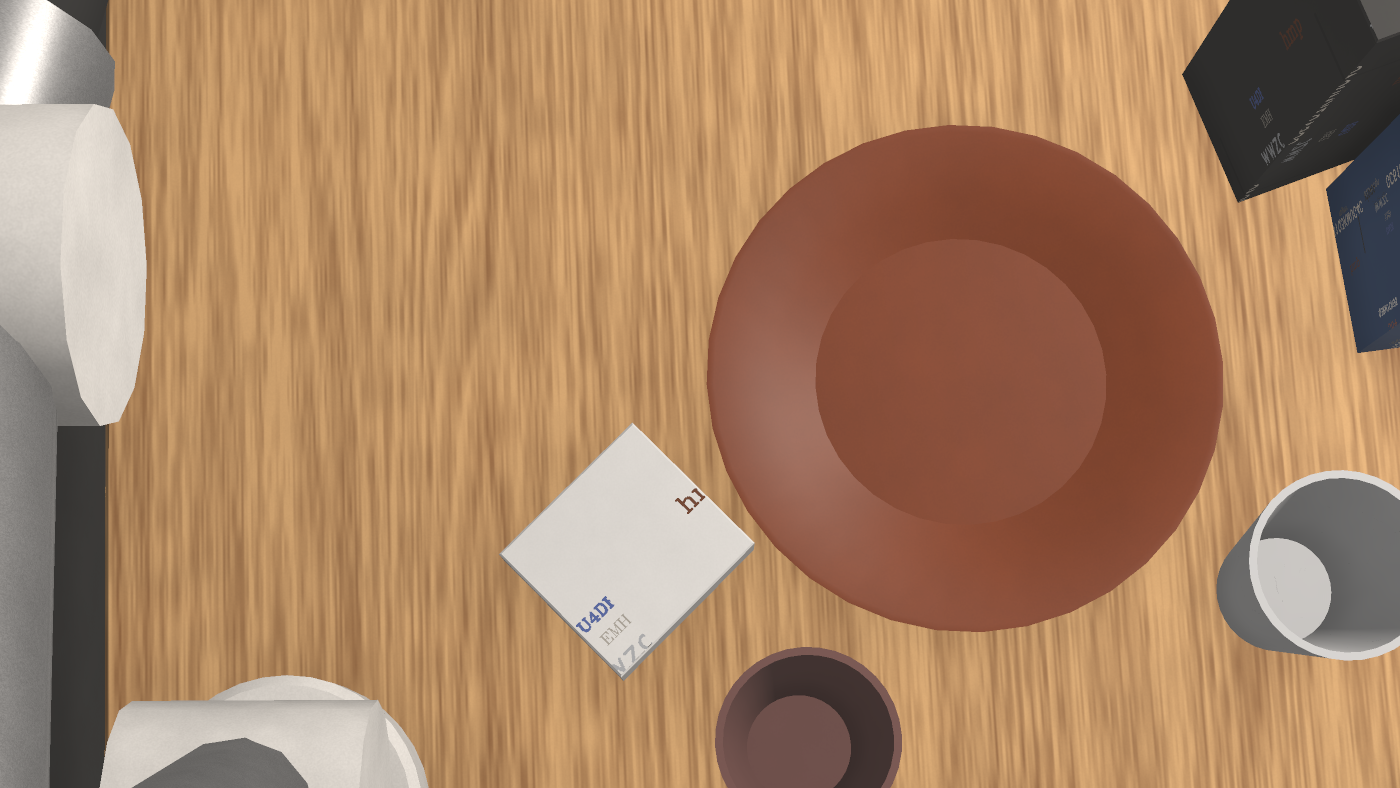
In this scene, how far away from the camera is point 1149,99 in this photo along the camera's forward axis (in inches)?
38.97

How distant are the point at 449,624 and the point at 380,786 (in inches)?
4.26

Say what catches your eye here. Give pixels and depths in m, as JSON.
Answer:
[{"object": "cup", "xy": [808, 724], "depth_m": 0.937}, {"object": "box", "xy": [627, 551], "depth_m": 0.927}]

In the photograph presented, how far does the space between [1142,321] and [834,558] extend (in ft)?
0.55

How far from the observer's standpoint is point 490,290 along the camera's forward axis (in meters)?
0.97

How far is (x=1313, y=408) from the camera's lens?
964 mm

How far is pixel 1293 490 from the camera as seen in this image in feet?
2.80

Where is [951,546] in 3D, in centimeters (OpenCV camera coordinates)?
(10.5, 6.4, 94.6)

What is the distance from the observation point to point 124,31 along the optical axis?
39.26 inches

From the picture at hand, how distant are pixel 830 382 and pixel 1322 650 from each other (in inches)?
9.31

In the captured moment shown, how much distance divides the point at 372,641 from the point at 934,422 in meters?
0.26

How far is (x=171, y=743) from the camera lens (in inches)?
32.03

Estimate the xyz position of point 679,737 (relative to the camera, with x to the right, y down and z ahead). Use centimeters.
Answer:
(-0.9, 14.3, 94.0)

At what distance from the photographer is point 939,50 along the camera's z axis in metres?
0.99

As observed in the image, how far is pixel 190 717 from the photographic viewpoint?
827 millimetres
